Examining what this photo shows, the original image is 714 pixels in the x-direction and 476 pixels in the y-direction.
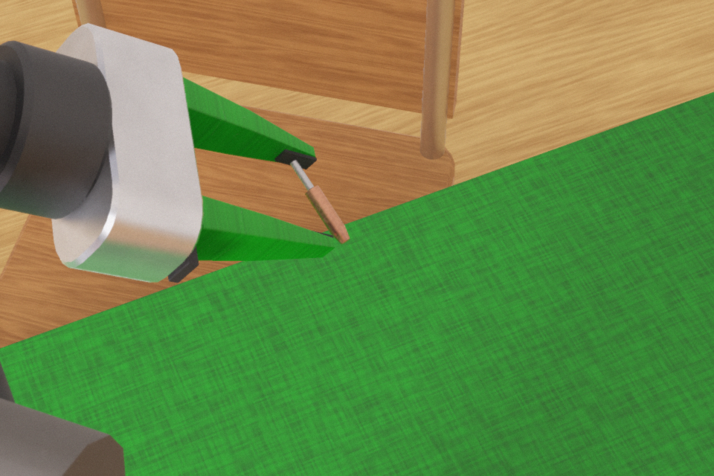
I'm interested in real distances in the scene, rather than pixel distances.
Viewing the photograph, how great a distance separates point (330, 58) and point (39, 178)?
888 mm

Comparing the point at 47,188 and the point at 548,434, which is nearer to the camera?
the point at 47,188

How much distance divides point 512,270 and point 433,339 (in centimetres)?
7.8

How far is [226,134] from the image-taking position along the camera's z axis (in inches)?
26.70

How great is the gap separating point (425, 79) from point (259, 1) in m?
0.189

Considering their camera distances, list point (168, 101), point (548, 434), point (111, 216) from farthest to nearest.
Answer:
point (548, 434) > point (168, 101) > point (111, 216)

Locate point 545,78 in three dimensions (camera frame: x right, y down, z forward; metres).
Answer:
(0.304, -0.257, 2.200)

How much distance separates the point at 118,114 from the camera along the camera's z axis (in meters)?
0.601

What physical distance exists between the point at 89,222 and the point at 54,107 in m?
0.053

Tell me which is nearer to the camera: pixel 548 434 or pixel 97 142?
pixel 97 142

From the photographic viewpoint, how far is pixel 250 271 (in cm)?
93.7

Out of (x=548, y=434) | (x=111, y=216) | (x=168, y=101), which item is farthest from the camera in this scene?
(x=548, y=434)

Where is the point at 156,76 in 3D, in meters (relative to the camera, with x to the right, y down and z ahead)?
(-0.092, -0.074, 0.629)

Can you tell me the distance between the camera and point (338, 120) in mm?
2152

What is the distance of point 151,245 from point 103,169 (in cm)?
3.8

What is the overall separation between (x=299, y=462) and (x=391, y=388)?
0.078m

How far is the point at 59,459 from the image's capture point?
1.188ft

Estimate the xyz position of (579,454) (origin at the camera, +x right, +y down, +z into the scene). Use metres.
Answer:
(0.139, 0.136, 0.855)

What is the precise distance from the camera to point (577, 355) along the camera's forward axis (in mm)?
897

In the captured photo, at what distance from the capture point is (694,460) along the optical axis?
0.852 m

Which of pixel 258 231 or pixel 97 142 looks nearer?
pixel 97 142

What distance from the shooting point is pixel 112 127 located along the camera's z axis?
1.950 ft

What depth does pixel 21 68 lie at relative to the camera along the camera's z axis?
0.572 meters
